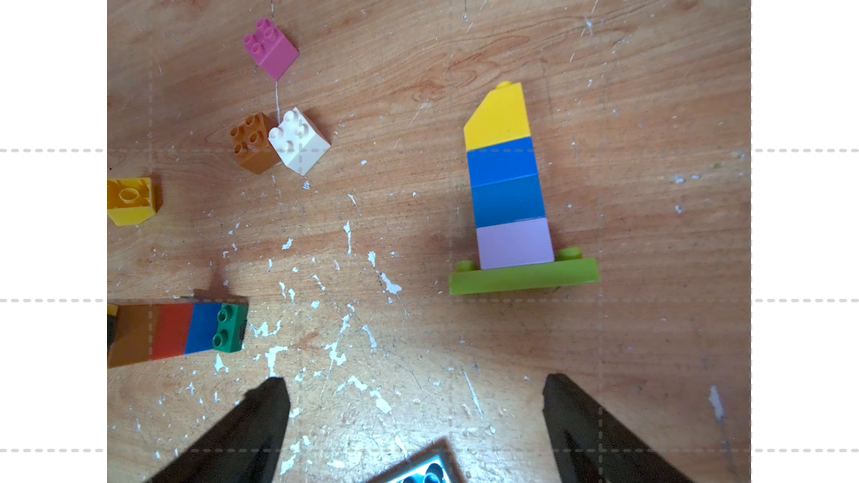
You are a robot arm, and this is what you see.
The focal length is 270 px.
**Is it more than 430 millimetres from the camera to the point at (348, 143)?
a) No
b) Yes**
a

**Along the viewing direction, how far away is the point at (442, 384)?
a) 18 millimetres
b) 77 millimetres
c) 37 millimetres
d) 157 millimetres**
d

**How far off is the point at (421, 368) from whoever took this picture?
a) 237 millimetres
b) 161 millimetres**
b

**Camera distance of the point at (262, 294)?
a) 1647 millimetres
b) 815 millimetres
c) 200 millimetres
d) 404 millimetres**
c

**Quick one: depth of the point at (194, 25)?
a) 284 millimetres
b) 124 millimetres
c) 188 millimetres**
a

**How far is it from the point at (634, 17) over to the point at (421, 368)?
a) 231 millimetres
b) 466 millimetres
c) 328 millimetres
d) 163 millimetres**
a

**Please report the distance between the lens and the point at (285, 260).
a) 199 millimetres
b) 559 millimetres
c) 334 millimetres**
a

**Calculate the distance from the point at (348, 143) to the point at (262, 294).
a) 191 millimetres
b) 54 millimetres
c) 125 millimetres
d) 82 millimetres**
c

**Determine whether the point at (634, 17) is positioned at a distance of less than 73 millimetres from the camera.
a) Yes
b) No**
b

